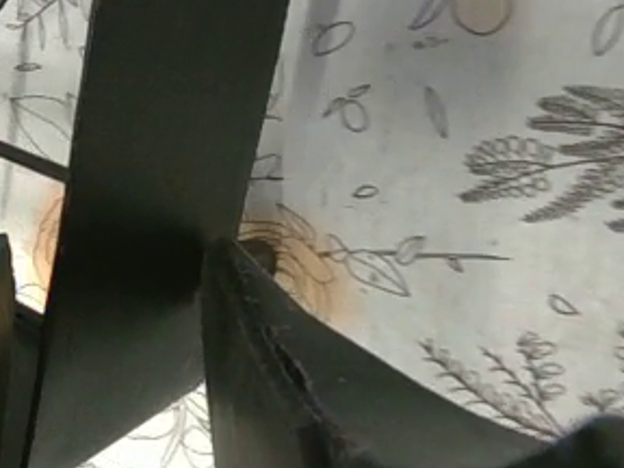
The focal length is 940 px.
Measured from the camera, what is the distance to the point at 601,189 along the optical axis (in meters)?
0.152

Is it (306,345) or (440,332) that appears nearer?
(306,345)

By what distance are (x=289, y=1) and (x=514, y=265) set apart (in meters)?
0.056

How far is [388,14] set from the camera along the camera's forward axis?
0.523 ft

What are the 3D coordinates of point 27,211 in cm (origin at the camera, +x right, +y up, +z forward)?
(-6.5, 0.5, 20.8)

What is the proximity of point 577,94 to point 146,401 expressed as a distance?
8.3 centimetres

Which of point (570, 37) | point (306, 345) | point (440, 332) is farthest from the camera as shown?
point (440, 332)

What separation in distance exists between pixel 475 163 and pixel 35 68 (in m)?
0.097

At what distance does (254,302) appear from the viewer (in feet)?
0.378

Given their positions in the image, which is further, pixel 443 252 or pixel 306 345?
pixel 443 252

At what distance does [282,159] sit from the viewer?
0.575 feet

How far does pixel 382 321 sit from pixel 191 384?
3.6 centimetres

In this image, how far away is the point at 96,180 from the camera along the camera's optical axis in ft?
0.392

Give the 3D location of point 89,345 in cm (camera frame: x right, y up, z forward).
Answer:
(-3.2, -1.6, 13.2)

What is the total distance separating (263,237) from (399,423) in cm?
10.2

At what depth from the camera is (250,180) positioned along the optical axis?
0.162 metres

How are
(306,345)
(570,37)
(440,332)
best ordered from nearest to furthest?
1. (306,345)
2. (570,37)
3. (440,332)

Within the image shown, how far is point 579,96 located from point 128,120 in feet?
0.228

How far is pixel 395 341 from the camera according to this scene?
17.4 cm

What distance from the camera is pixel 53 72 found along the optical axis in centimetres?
19.6

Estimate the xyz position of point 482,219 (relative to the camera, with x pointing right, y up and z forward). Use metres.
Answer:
(0.026, 0.003, 0.162)

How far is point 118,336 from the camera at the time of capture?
14.0 cm
